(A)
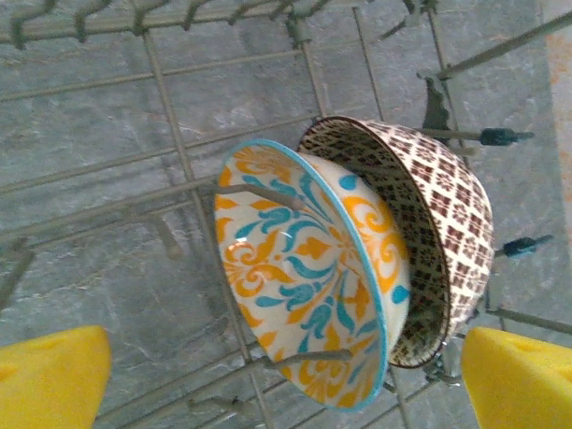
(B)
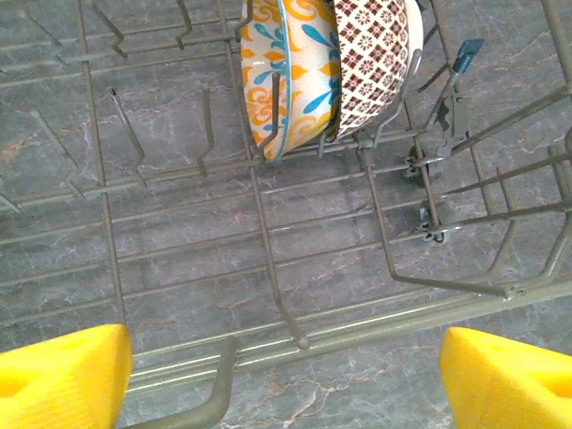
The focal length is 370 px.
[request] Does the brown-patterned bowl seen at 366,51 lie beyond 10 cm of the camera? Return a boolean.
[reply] True
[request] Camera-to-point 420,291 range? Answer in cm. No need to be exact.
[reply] 28
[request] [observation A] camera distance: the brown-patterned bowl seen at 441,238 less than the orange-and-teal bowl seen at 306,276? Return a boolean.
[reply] True
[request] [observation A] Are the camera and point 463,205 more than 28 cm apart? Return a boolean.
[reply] False
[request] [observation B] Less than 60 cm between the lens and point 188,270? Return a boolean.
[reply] True
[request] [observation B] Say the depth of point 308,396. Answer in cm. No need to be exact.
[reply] 29
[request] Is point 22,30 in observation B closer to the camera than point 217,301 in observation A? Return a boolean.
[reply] False
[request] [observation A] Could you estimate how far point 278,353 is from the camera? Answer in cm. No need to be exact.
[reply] 20
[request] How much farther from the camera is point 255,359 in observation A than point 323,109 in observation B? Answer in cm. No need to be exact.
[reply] 3
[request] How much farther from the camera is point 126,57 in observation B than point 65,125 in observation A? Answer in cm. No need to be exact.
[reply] 11
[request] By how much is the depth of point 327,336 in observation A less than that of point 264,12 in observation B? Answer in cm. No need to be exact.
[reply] 7
